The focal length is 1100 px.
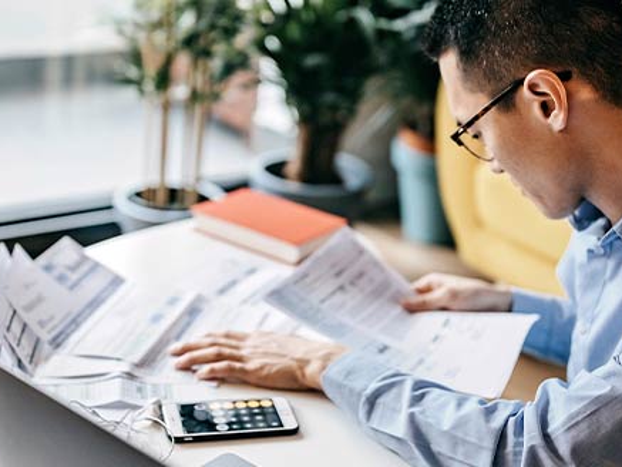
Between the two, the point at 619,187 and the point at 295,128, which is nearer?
the point at 619,187

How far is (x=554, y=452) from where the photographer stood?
1075 millimetres

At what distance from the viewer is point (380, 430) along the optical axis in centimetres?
118

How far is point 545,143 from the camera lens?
1205 mm

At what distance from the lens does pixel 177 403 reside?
121cm

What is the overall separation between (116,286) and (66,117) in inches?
68.7

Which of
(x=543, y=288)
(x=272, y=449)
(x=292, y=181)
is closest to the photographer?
(x=272, y=449)

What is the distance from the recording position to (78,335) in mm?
1381

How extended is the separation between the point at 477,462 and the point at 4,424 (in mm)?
491

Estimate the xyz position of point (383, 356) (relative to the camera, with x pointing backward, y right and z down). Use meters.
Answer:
(-1.39, 0.09, 0.16)

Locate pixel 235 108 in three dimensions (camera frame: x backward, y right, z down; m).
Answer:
(-3.50, -0.24, -0.40)

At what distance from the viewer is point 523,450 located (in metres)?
1.09

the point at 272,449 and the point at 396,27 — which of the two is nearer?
the point at 272,449

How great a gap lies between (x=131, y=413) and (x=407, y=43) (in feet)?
6.05

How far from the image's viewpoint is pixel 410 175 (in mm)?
3100

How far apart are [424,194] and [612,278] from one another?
1.81 metres

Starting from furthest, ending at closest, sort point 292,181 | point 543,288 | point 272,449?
point 292,181 → point 543,288 → point 272,449

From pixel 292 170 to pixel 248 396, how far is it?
1.79 metres

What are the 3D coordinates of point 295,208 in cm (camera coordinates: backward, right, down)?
(-189, -3, -4)

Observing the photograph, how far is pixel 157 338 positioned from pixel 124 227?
1426 millimetres

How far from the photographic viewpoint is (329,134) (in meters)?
2.96

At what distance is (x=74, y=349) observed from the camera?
1347 millimetres

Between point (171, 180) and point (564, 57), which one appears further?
point (171, 180)
